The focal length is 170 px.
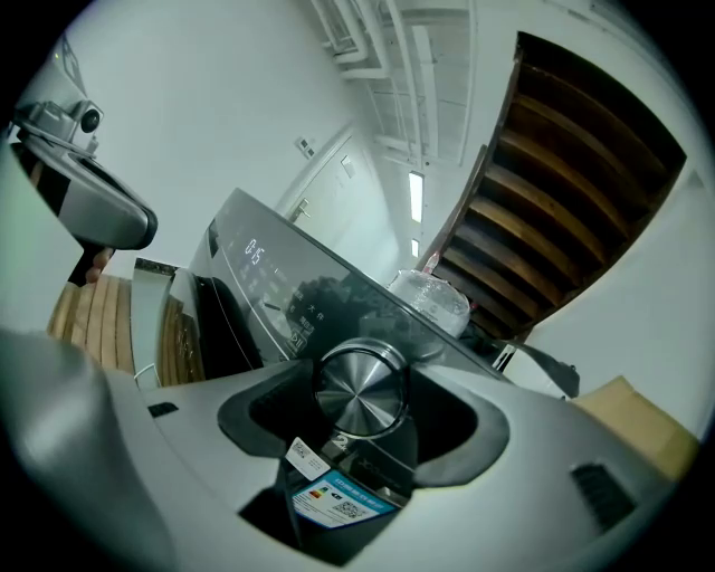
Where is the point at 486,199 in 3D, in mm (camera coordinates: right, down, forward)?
(1005, -662, 1060)

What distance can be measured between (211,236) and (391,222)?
348.2 centimetres

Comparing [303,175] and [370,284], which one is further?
[303,175]

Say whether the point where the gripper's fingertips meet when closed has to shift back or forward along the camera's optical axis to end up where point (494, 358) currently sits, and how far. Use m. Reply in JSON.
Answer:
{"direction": "forward", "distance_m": 0.765}

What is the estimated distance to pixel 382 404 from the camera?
0.08 metres

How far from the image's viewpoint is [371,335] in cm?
11.2

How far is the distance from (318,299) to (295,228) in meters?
0.09

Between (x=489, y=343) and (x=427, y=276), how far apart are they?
0.74m

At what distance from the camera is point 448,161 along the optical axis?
4.735ft

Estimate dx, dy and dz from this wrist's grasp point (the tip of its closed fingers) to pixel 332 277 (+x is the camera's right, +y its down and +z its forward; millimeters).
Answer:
(-14, -58, 26)

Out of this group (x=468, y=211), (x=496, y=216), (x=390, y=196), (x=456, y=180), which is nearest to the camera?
(x=496, y=216)

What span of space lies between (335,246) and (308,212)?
76.8 cm

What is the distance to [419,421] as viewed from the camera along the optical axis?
0.07 m

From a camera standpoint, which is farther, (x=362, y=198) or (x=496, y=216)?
(x=362, y=198)

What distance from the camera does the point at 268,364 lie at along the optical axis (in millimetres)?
130

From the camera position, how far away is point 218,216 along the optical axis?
0.31m

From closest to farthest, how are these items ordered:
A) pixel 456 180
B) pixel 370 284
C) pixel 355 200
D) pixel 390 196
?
1. pixel 370 284
2. pixel 456 180
3. pixel 355 200
4. pixel 390 196

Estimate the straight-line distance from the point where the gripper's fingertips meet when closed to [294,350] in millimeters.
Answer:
48

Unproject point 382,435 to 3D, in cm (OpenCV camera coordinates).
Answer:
(1.4, 8.9, 7.8)

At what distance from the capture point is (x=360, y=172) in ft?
6.32

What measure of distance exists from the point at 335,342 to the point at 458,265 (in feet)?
5.68

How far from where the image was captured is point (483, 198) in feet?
3.51

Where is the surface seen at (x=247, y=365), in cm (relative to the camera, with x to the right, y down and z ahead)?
(-10.9, 8.1, 13.8)

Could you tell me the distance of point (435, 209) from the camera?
265.6cm

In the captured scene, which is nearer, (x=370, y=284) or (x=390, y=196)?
(x=370, y=284)

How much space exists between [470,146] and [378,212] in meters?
1.81

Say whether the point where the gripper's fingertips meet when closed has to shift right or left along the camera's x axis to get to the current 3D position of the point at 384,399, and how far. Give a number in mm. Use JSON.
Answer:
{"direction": "right", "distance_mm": 22}
